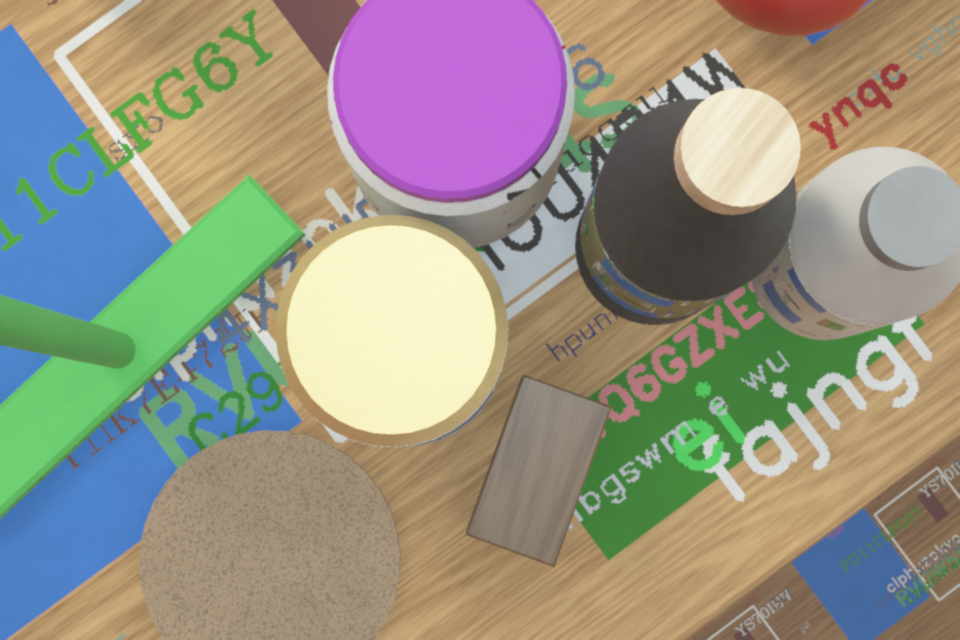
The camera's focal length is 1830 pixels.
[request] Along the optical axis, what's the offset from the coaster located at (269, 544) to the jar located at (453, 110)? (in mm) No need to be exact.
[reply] -114
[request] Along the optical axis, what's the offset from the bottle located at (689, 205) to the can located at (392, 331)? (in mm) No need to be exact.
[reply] 91
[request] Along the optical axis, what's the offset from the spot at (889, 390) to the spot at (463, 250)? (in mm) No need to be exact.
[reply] -106
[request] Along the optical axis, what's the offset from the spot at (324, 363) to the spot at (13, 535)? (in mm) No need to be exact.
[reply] 106
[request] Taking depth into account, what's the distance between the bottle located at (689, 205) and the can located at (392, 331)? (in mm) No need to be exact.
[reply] 128
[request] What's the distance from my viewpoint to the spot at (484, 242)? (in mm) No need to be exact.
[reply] 674
